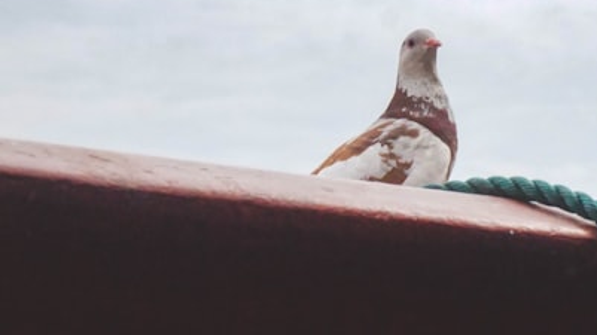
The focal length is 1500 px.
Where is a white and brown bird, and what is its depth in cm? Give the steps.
Position in the image: (405, 127)
Opposite edges: (377, 180), (439, 42)
Size in pixels = √((439 - 377)² + (180 - 42)²) = 151 px
Actual size ≈ 19.0 cm
Depth = focal length · actual size / size in pixels = 1500 · 19.0 / 151 = 188.7 cm
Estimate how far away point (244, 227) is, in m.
0.915
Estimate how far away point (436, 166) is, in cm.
183.5
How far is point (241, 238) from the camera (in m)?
0.914
